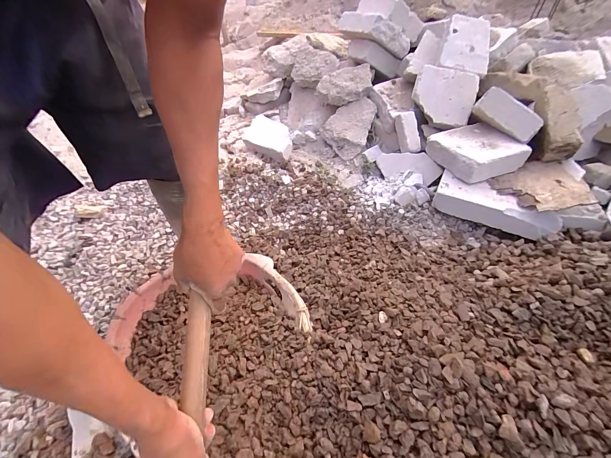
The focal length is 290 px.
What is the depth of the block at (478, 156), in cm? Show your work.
Edge pixels: (425, 146), (531, 151)
Physical size ~ 33.5 cm
Size in pixels = sqrt((531 - 425)**2 + (151 - 146)**2) = 106 px
Distance from the camera = focal length * physical size / size in pixels = 290 * 33.5 / 106 = 91.7 cm
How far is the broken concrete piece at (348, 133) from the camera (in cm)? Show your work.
Edge pixels: (375, 104), (332, 148)
Physical size ~ 23.6 cm
Size in pixels = sqrt((375 - 332)**2 + (148 - 104)**2) = 62 px
Distance from the camera = focal length * physical size / size in pixels = 290 * 23.6 / 62 = 110.4 cm
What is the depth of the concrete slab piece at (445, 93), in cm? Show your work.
Edge pixels: (414, 85), (475, 102)
Physical size ~ 21.5 cm
Size in pixels = sqrt((475 - 414)**2 + (102 - 85)**2) = 63 px
Distance from the camera = focal length * physical size / size in pixels = 290 * 21.5 / 63 = 99.0 cm
